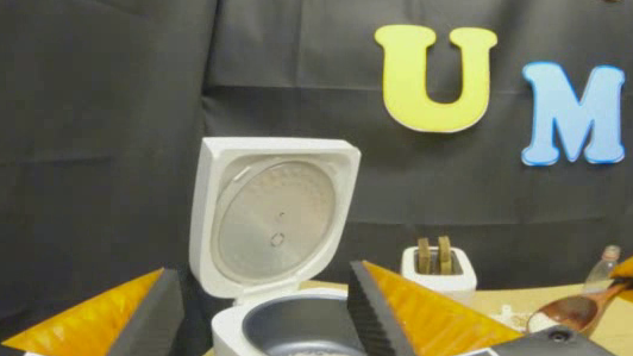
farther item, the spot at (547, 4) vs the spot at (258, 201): spot at (547, 4)
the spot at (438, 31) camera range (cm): 96.9
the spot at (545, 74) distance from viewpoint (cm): 91.2
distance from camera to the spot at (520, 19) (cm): 91.1
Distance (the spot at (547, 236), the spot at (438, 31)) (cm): 73.8
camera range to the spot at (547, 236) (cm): 94.0
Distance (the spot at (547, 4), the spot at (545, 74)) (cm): 25.4
